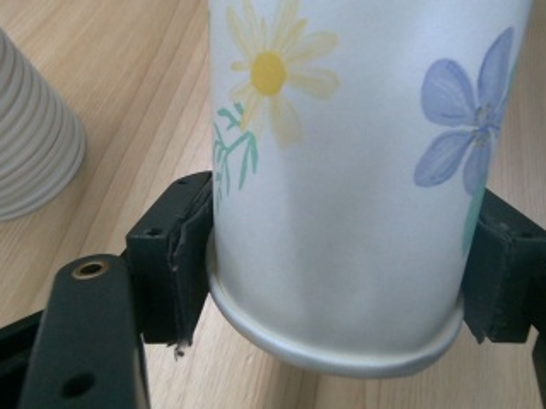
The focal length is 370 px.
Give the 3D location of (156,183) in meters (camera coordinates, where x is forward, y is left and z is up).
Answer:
(0.184, 0.056, 0.010)

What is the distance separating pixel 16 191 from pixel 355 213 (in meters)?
0.169

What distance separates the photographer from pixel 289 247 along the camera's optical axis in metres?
0.058

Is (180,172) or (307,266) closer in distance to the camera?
(307,266)

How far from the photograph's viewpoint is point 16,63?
153mm

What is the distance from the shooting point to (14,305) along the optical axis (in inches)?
6.38

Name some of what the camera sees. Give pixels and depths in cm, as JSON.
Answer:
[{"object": "white paper cup", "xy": [340, 179], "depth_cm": 5.2}]

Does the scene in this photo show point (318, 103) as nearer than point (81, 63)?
Yes

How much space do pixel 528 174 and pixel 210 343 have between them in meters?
0.168

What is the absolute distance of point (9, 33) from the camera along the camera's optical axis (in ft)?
0.793

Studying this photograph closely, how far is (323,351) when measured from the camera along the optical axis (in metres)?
0.062

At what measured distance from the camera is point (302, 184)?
2.11 inches

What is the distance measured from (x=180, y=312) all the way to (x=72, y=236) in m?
0.125

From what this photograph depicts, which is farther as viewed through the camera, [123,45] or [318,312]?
[123,45]

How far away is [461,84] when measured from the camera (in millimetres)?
47

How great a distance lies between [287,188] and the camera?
0.055 meters

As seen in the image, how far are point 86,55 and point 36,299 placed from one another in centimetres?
14.5

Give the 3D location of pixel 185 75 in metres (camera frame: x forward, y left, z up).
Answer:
(0.215, 0.050, 0.074)
